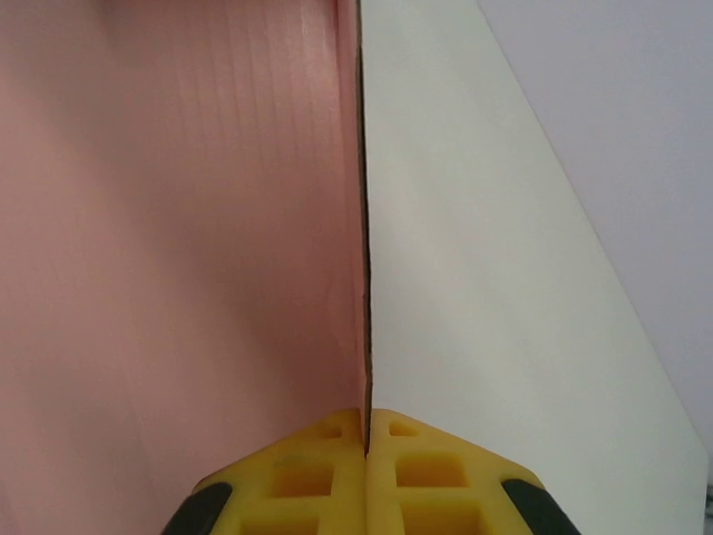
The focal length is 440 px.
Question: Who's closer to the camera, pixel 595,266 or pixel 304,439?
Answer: That would be pixel 304,439.

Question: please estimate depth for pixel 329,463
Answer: It's 7.1cm away.

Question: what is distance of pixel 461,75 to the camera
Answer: It's roughly 37.3cm from the lens.

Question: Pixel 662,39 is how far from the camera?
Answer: 35.6cm, roughly.

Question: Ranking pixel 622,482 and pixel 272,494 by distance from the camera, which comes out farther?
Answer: I think pixel 622,482.

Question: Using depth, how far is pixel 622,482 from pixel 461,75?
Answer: My estimate is 39.0cm.

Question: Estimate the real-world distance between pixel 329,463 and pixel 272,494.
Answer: My estimate is 1.1cm.

